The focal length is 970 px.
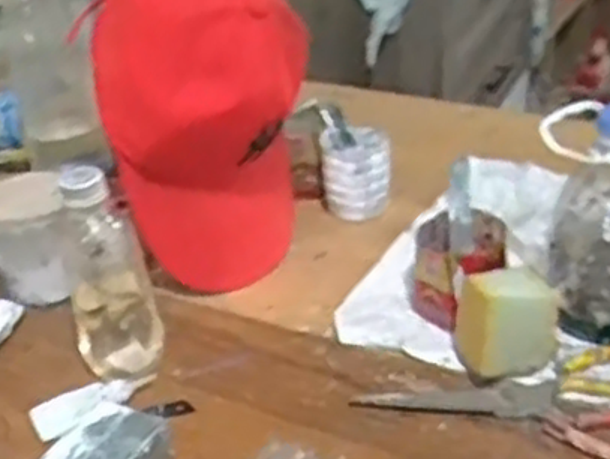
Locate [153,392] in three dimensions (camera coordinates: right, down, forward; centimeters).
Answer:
(-11.4, 12.2, 72.6)

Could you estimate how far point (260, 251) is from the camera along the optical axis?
863 mm

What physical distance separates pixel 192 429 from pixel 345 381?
0.12 m

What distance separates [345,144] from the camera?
0.92 metres

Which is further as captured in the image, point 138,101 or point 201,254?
point 201,254

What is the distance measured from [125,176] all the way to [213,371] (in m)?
0.17

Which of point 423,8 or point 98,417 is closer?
point 98,417

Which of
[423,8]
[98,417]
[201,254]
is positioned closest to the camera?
[98,417]

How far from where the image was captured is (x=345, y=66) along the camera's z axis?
183.9cm

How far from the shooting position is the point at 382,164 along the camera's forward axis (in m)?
0.90

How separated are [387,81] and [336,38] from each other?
0.538ft

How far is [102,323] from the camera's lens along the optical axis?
27.83 inches

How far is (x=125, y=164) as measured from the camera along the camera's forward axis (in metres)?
0.76

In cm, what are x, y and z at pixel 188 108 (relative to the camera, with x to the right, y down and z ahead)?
(-8.6, -8.9, 72.3)

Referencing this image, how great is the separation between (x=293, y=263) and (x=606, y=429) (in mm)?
321

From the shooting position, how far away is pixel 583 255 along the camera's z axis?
2.342 ft

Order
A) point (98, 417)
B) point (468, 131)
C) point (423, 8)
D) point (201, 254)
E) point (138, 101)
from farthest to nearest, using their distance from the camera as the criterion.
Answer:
point (423, 8) → point (468, 131) → point (201, 254) → point (138, 101) → point (98, 417)

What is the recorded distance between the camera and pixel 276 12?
2.378ft

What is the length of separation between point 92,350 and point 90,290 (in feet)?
0.16

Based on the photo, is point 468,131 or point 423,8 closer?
point 468,131

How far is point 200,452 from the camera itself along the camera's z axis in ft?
2.18

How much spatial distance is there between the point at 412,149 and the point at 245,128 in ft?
1.29

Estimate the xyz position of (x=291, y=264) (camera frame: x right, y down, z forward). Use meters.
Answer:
(-0.012, 0.031, 0.863)
